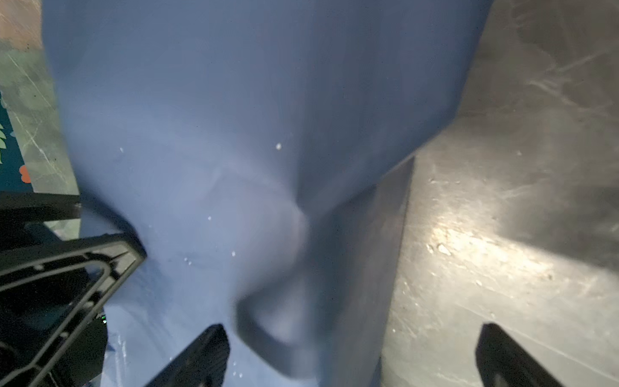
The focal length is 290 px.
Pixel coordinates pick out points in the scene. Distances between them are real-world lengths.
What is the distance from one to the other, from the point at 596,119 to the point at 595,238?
41mm

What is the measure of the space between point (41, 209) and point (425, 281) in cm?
19.5

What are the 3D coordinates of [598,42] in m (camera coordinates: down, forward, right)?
(-0.045, 0.076, 0.092)

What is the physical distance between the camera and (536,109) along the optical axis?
0.300 ft

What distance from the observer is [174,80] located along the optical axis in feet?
0.272

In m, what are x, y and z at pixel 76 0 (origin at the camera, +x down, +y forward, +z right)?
(-0.060, 0.103, -0.075)

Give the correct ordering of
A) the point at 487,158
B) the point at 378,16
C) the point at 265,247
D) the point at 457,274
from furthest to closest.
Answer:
the point at 457,274, the point at 487,158, the point at 265,247, the point at 378,16

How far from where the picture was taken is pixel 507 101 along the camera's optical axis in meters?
0.096

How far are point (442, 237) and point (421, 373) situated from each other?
8.4cm

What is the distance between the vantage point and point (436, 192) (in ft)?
0.406

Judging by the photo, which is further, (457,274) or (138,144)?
(457,274)

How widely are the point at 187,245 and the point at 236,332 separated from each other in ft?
0.112

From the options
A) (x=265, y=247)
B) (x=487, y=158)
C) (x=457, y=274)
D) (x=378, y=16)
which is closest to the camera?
(x=378, y=16)

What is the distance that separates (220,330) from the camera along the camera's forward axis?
9.5 cm

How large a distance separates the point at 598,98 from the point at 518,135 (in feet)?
0.083

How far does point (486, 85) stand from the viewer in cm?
9.9

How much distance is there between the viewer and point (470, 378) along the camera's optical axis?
143mm

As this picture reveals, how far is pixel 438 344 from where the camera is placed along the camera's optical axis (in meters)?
0.149

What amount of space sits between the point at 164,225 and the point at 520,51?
0.145 m

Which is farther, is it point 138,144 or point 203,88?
point 138,144

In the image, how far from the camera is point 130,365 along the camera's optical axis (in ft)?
0.584

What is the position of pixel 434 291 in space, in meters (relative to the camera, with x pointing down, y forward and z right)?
(0.046, 0.140, 0.064)
